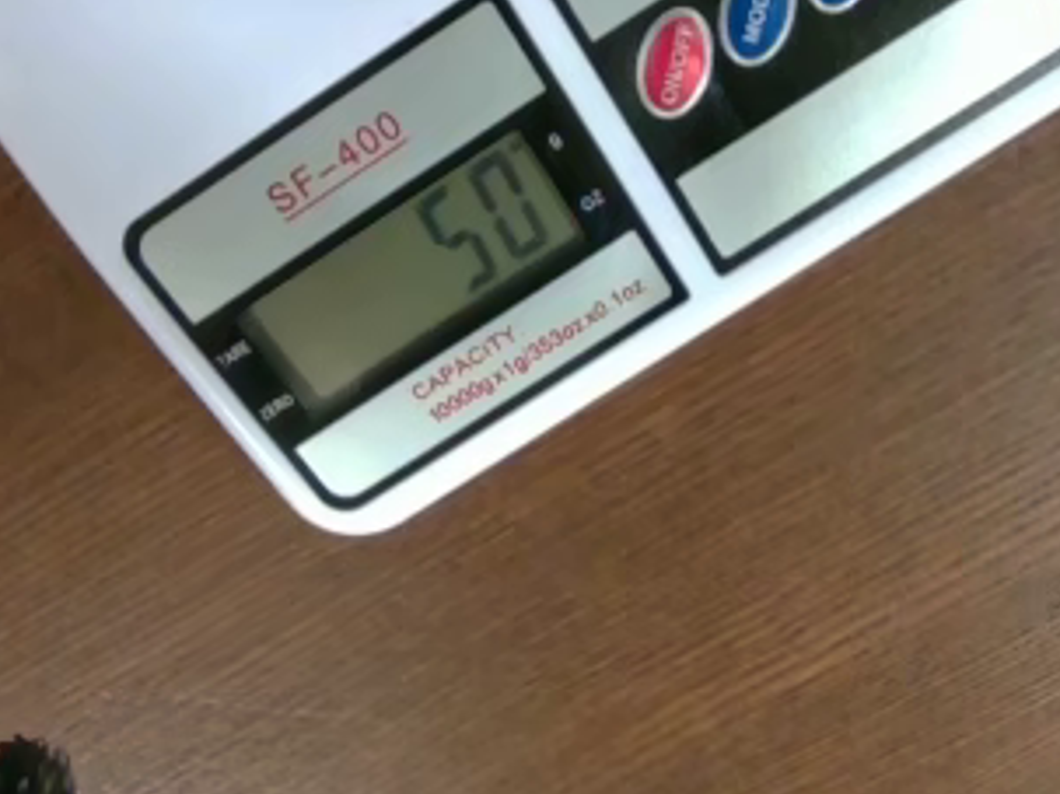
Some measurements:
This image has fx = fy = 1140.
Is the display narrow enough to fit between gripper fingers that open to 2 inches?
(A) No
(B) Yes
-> (B) Yes
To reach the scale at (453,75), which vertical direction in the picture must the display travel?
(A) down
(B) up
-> (B) up
